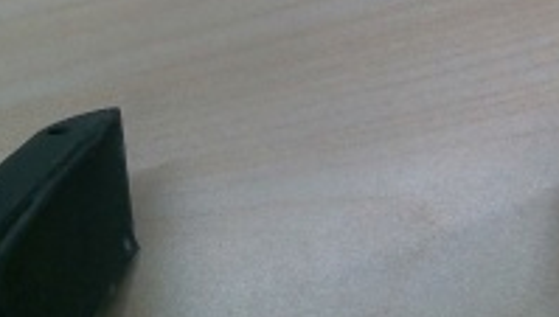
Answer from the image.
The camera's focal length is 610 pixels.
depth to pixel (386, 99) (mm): 114
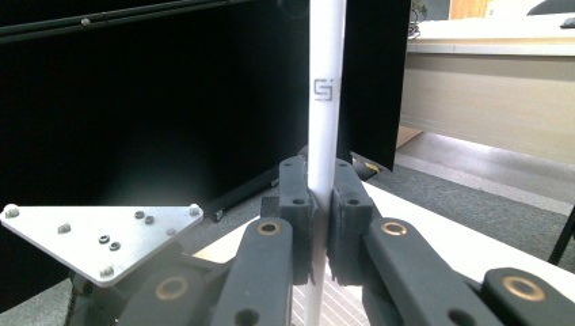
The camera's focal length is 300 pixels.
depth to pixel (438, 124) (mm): 1587
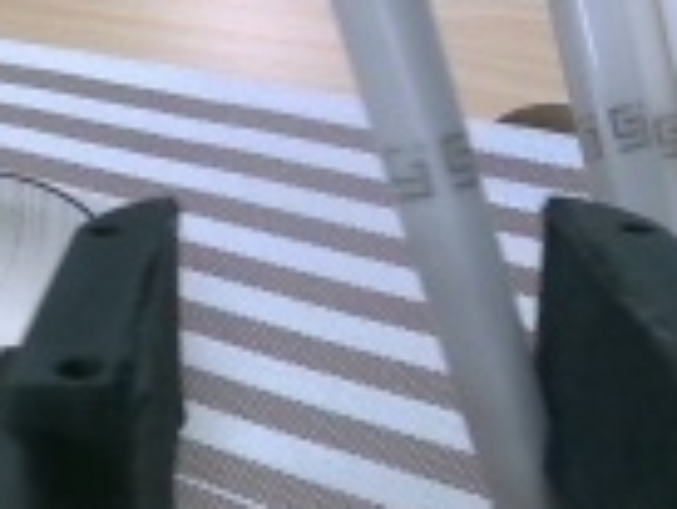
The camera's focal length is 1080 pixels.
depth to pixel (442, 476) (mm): 293
